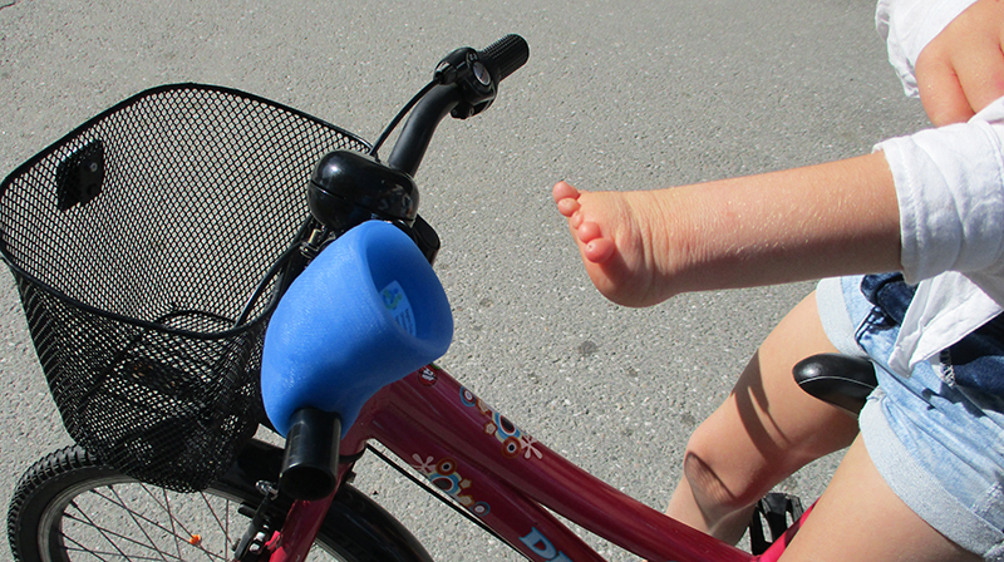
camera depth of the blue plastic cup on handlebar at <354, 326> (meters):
0.54
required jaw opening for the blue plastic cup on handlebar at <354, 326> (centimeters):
8
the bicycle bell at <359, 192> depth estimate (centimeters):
62
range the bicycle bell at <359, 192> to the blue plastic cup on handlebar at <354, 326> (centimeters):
11
